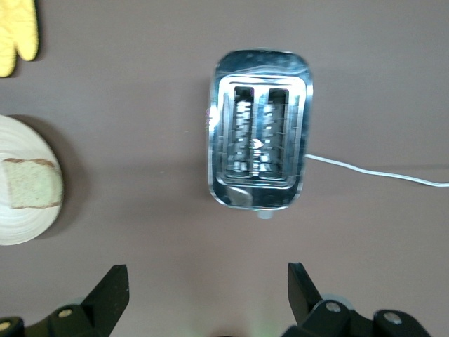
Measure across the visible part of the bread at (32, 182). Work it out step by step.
Real size ≈ 11.0 cm
Edge pixels: (32, 159), (32, 207)
Apparent size = 207 − 159 = 48 px
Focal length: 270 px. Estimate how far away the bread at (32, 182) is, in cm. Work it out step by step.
Depth = focal length × real size / apparent size = 270 × 11.0 / 48 = 61.9 cm
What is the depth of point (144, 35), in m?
0.57
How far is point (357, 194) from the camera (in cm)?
60.6
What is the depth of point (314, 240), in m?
0.63
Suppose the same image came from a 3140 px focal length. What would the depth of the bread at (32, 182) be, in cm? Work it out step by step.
Depth = focal length × real size / apparent size = 3140 × 11.0 / 48 = 719.6 cm
